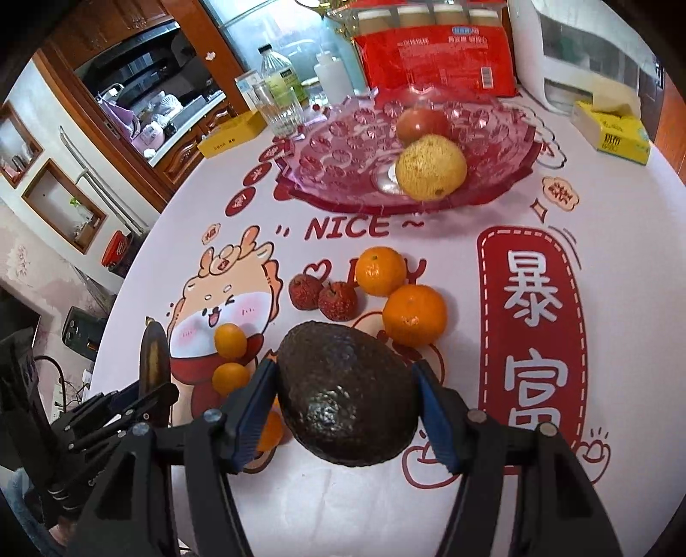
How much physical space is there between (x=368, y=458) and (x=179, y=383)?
0.255m

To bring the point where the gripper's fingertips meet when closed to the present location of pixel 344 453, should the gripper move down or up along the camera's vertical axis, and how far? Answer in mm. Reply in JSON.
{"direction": "down", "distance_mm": 22}

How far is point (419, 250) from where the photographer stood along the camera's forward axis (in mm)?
226

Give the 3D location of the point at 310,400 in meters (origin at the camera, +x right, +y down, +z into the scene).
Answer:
(-0.012, 0.039, 0.090)

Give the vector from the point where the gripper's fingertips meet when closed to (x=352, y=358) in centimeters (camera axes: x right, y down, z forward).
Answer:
(0.2, -1.3, -3.2)

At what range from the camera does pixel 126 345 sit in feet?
1.039

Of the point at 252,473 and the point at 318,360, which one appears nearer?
the point at 318,360

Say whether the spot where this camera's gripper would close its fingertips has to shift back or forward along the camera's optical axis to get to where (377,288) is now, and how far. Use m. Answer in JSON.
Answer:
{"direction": "forward", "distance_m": 0.068}

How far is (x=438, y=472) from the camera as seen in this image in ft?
0.459

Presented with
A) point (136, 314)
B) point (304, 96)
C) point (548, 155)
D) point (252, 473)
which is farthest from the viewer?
point (304, 96)

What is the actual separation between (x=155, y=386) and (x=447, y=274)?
254mm

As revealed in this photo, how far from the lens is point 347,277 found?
9.33 inches

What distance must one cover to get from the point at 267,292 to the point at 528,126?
31.8cm

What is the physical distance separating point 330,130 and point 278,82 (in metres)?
0.311

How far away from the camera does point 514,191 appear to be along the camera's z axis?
0.728 feet

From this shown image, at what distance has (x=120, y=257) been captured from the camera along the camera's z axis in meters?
0.972

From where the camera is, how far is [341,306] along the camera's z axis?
19.8 centimetres

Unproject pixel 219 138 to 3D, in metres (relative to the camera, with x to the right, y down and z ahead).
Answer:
(-0.306, -0.384, 0.505)

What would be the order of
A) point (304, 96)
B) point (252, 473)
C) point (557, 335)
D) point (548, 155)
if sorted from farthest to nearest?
point (304, 96)
point (548, 155)
point (252, 473)
point (557, 335)

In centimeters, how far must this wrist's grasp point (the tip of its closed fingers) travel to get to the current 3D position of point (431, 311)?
7.0

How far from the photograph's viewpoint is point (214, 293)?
11.29 inches

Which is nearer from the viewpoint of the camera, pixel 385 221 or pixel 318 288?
pixel 318 288

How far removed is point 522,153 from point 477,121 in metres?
0.116

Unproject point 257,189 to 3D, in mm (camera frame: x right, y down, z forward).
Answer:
(-133, -163, 367)

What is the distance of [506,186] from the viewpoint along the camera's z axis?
14.6 centimetres

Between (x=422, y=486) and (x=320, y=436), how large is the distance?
0.374 ft

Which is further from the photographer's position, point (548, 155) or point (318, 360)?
point (548, 155)
